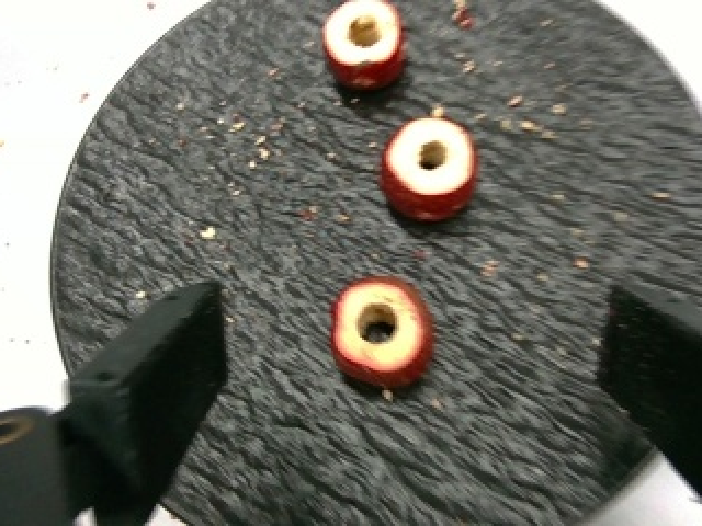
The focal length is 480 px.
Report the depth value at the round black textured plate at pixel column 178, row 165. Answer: That's 173 millimetres.
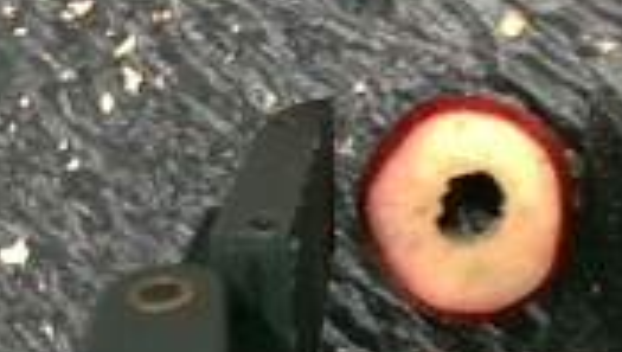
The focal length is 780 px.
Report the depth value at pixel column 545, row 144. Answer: That's 99 millimetres.
